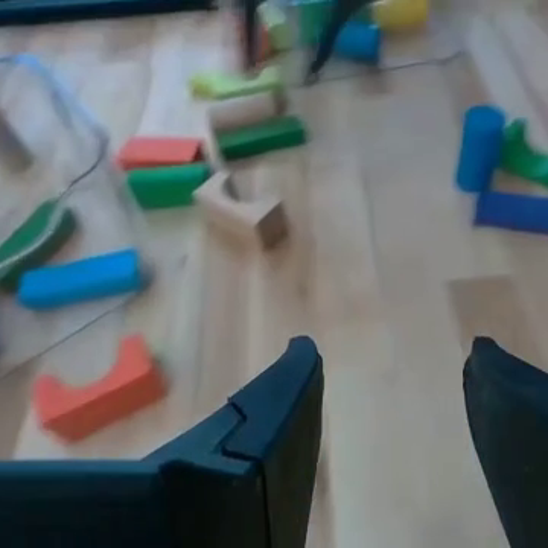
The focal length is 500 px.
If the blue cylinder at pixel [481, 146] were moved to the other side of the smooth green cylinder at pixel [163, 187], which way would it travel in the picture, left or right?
left
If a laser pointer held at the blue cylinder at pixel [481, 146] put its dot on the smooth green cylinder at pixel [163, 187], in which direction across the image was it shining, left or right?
left
